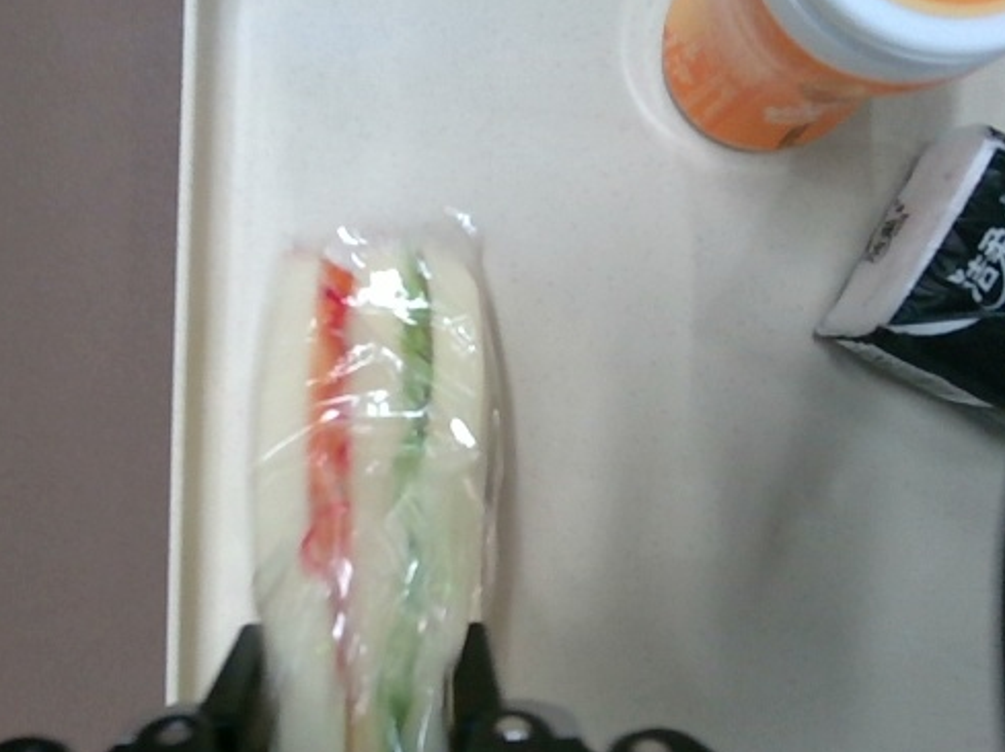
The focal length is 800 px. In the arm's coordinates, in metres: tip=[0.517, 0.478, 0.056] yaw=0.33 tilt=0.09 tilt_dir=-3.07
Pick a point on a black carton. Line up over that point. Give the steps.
Black carton: pixel (962, 274)
Where the gripper would land: (368, 659)
Gap right in the image ~ 0.125 m
Gap up in the image ~ 0.074 m
Image right, in the arm's axes = (cos(yaw), sin(yaw)) = (cos(0.33), sin(0.33)) = (0.946, 0.324)
Image up, in the arm's axes = (-sin(yaw), cos(yaw)) = (-0.324, 0.946)
Move = gap right * image right + gap up * image up = 0.125 * (0.946, 0.324) + 0.074 * (-0.324, 0.946) = (0.094, 0.111) m
Goal = tip + move = (0.517, 0.478) + (0.094, 0.111) = (0.611, 0.589) m
Distance to move = sqrt(0.094**2 + 0.111**2) = 0.145 m
Lined up before the move (within 0.02 m)? 0.145 >= 0.02, so no
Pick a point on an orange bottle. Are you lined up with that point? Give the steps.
Orange bottle: pixel (831, 9)
Where the gripper would land: (368, 659)
Gap right in the image ~ 0.077 m
Gap up in the image ~ 0.112 m
Image right, in the arm's axes = (cos(yaw), sin(yaw)) = (cos(0.33), sin(0.33)) = (0.946, 0.324)
Image up, in the arm's axes = (-sin(yaw), cos(yaw)) = (-0.324, 0.946)
Move = gap right * image right + gap up * image up = 0.077 * (0.946, 0.324) + 0.112 * (-0.324, 0.946) = (0.037, 0.131) m
Goal = tip + move = (0.517, 0.478) + (0.037, 0.131) = (0.554, 0.609) m
Distance to move = sqrt(0.037**2 + 0.131**2) = 0.136 m
Lined up (within 0.02 m)? 0.136 >= 0.02, so no
